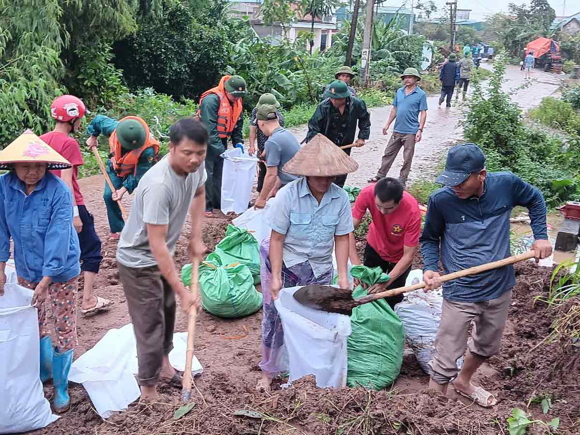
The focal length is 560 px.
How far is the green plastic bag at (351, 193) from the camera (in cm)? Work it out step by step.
Opposite edges: (343, 189), (360, 189)
Physical size ≈ 20.4 cm
Size in the image = 360 - 343 = 17 px
Distance = focal length × physical size / size in the image = 560 × 20.4 / 17 = 672.0 cm
